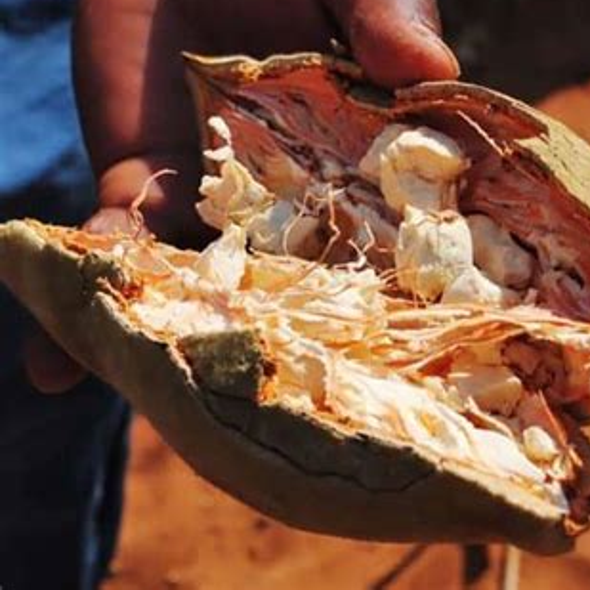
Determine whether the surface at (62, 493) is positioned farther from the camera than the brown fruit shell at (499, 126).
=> yes
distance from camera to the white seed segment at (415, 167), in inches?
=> roughly 27.1 inches
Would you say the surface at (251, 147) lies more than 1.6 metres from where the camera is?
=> no
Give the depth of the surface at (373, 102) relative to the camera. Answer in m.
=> roughly 0.705 metres
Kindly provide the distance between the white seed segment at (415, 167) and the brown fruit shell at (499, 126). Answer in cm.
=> roughly 2.6 centimetres
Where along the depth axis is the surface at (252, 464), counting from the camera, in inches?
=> roughly 24.4 inches
